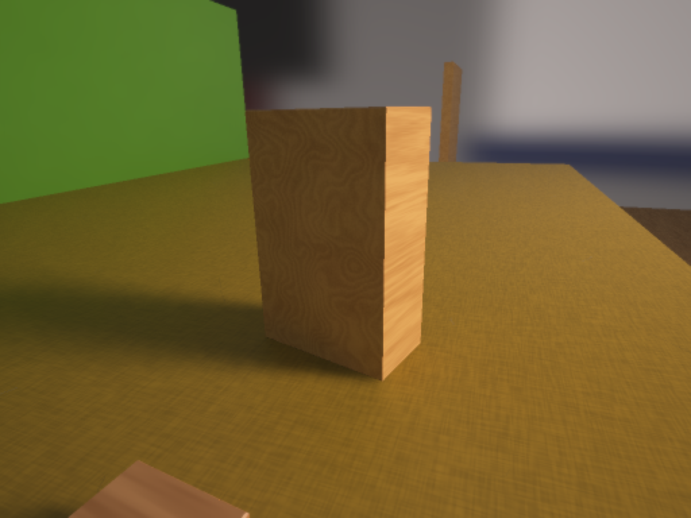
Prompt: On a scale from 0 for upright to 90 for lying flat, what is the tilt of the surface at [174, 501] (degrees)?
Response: 90

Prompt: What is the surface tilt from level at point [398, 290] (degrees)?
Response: 90

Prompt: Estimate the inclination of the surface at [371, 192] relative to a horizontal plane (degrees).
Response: 90

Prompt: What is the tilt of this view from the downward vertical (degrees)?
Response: 71

